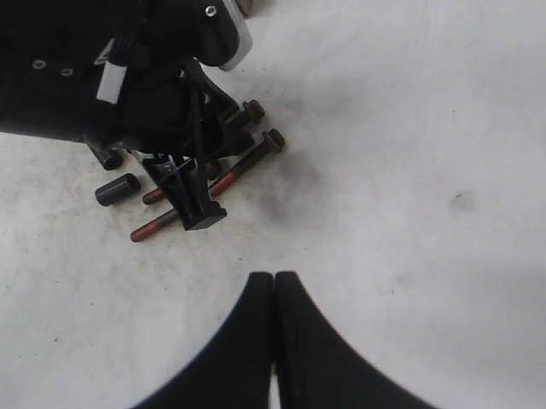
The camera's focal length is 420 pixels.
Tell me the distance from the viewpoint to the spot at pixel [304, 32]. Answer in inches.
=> 13.4 inches
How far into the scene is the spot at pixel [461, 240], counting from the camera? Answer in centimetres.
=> 27.2 centimetres
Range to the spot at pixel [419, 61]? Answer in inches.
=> 11.9 inches
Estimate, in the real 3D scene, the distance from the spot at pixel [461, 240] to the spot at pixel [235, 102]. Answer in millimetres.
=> 190 millimetres
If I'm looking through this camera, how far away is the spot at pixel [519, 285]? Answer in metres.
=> 0.257 metres
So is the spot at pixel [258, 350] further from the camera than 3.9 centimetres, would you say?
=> yes
